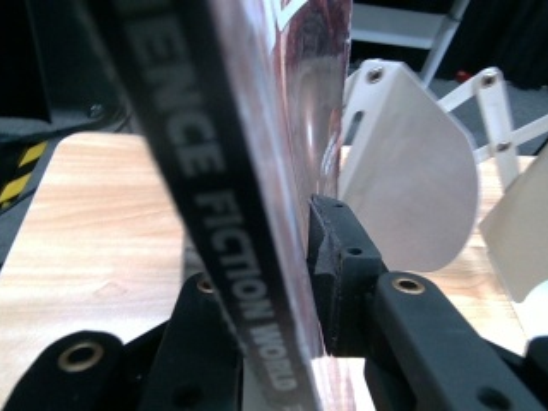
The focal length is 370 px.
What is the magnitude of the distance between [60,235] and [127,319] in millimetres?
91

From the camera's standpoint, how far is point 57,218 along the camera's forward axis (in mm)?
283

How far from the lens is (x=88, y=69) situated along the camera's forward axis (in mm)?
1260

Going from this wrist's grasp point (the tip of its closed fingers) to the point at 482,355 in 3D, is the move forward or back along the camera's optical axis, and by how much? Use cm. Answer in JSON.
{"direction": "back", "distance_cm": 5.7}

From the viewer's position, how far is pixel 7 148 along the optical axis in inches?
45.33

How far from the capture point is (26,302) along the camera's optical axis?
9.22 inches

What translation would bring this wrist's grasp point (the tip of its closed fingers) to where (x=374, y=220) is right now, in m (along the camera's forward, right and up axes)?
(0.131, 0.062, -0.002)

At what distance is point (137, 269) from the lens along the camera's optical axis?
0.266m

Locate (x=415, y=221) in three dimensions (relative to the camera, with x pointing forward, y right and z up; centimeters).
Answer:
(20.5, 7.6, -0.9)

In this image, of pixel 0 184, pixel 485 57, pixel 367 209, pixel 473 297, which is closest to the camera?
pixel 367 209

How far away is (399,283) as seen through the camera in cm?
7.7

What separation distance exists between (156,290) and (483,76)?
251 mm

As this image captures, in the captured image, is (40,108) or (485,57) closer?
(40,108)

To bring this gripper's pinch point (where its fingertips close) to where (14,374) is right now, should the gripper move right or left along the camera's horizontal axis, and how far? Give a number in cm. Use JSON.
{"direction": "left", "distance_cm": 15.3}

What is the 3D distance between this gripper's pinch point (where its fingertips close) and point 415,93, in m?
0.128

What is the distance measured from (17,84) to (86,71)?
10.66 inches

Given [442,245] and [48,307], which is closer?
[442,245]

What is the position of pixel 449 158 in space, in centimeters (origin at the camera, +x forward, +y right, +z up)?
(17.6, 8.1, 2.2)

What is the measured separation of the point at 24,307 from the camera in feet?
0.760

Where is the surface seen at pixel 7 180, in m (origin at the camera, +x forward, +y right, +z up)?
(1.063, -0.800, 0.075)

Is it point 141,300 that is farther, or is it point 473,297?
point 473,297

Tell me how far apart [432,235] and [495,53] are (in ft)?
8.027

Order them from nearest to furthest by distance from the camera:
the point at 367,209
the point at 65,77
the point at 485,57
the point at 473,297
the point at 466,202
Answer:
the point at 466,202 → the point at 367,209 → the point at 473,297 → the point at 65,77 → the point at 485,57

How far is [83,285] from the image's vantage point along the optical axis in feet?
0.820

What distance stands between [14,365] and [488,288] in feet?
1.125

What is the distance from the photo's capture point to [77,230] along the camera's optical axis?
279 mm

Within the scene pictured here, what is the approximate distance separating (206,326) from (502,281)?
0.327 metres
